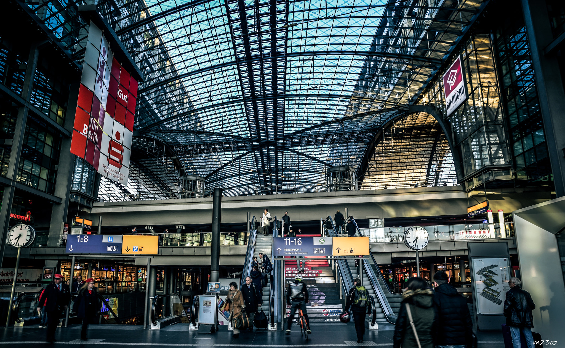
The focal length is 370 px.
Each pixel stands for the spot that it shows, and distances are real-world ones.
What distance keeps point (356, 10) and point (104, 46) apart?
17.3 meters

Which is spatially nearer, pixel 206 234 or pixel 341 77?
pixel 206 234

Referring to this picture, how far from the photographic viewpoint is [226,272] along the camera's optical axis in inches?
1844

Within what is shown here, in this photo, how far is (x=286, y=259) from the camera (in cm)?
1095

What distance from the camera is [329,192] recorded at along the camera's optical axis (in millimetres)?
33281

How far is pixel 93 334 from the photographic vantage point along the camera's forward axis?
10.2m

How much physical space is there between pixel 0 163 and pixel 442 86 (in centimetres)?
3435

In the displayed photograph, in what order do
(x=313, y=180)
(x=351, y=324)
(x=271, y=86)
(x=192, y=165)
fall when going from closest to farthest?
(x=351, y=324) → (x=271, y=86) → (x=192, y=165) → (x=313, y=180)

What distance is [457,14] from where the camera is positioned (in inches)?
996

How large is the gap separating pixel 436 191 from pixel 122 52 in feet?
83.3

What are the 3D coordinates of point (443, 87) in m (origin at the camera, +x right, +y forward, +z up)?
(14.09, 32.12, 7.55)

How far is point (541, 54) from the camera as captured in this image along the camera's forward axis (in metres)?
15.7

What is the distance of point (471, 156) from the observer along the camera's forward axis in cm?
2678

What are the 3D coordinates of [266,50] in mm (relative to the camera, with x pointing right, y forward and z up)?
(-1292, 30375, 10178)

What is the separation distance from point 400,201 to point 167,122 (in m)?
25.7

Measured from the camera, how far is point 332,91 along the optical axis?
3778cm

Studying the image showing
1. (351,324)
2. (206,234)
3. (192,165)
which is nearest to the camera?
(351,324)

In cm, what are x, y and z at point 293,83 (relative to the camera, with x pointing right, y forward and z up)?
(111, 3647, 903)

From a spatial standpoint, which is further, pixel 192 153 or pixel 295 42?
pixel 192 153

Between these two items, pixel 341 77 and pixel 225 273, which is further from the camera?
pixel 225 273

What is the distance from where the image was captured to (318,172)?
202 ft

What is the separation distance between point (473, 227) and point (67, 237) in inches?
758

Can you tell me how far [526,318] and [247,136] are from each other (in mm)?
42198
